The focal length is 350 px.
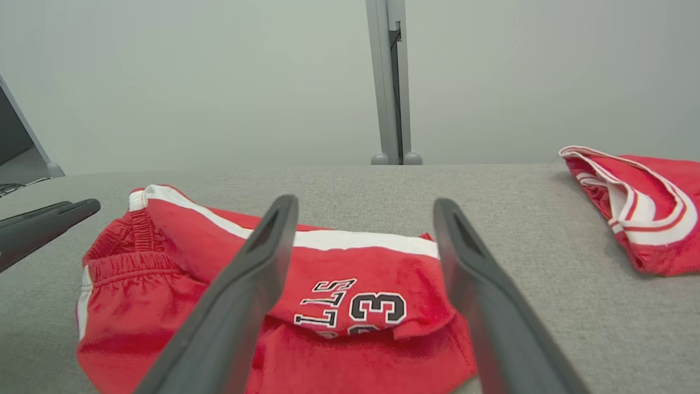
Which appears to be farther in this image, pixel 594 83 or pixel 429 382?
pixel 594 83

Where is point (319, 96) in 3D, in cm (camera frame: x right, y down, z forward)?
(-6.4, -21.1, 72.1)

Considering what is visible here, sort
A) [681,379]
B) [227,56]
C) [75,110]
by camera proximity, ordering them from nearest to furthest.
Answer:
[681,379]
[227,56]
[75,110]

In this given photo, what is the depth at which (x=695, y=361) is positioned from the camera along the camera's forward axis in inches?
7.22

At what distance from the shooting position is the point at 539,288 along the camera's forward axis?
240 mm

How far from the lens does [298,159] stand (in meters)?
0.818

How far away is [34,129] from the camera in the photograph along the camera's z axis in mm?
992

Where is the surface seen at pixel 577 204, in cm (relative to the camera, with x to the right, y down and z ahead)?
(21.8, 0.7, 32.0)

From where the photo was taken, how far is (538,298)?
23.3cm

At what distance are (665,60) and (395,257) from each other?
642mm

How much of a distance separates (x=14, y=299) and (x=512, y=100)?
2.417 ft

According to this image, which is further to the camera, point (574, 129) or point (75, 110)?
point (75, 110)

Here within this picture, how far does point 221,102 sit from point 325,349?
0.719m

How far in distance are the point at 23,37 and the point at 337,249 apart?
3.496 ft

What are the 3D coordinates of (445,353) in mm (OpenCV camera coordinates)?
(53, 88, 193)

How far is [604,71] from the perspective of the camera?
56.6cm

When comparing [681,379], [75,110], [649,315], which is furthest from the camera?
[75,110]

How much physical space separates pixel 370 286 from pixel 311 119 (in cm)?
59.7

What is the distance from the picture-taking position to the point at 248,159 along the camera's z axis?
2.789ft

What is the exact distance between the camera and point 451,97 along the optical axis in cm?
65.9

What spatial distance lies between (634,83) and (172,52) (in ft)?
2.980

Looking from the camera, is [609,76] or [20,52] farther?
[20,52]

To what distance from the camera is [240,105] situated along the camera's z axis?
78.0 cm
